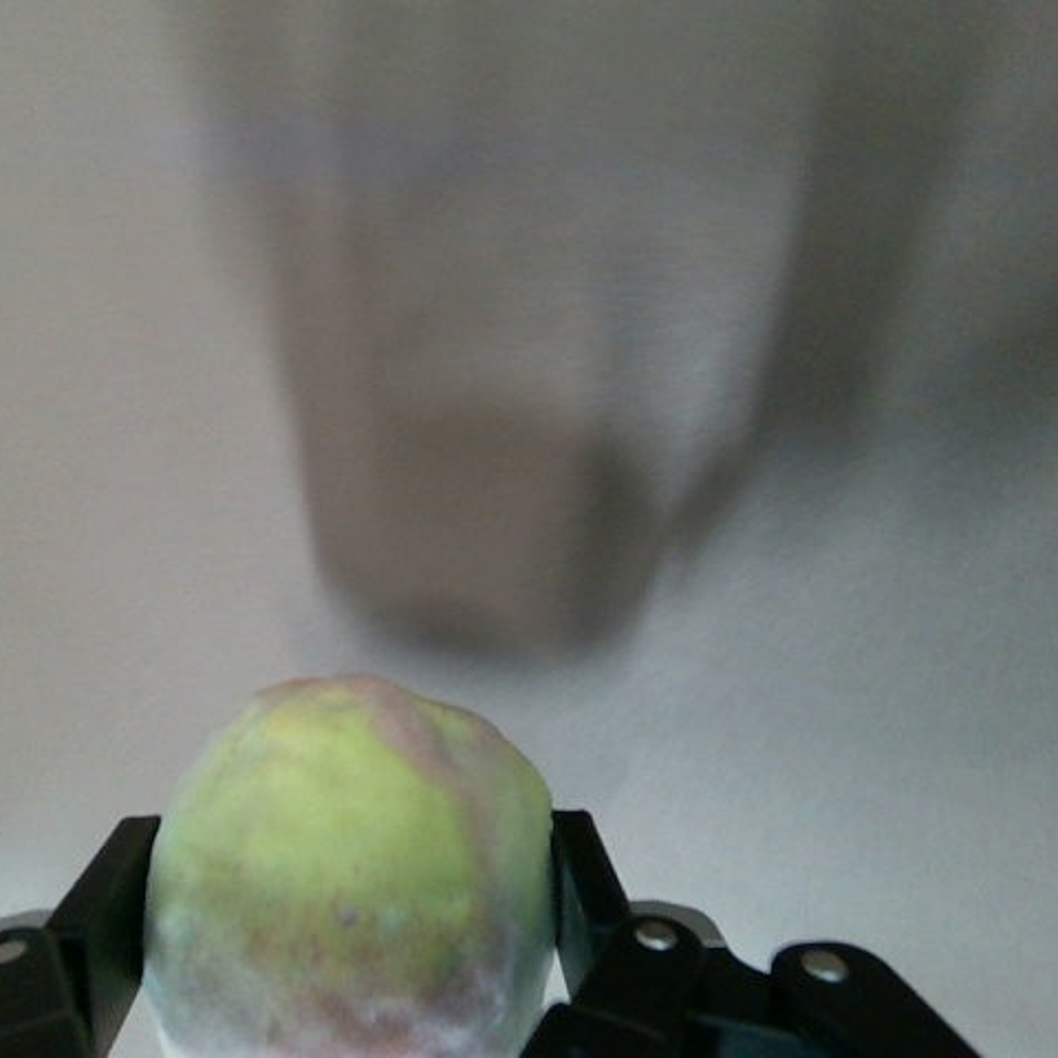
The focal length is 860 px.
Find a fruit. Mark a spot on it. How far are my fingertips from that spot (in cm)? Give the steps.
Where the fingertips would meet: pixel (356, 843), depth ≈ 16.4 cm
Fruit: pixel (351, 869), depth ≈ 11.8 cm
Ahead = object depth − fingertip depth = 11.8 − 16.4 = -4.6 cm
Right of the fingertips ≈ 0.2 cm
Down from the fingertips ≈ -1.3 cm
Distance = √(ahead² + right² + down²) = √((-4.6)² + 0.2² + (-1.3)²) = 4.8 cm
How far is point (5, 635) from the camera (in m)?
0.260
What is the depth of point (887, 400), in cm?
12.8
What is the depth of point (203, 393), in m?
0.170
